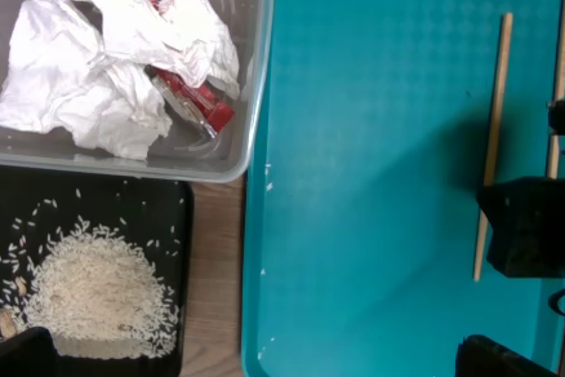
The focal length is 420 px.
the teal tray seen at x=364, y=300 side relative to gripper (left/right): Right.
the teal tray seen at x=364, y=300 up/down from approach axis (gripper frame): Down: 18.3 cm.
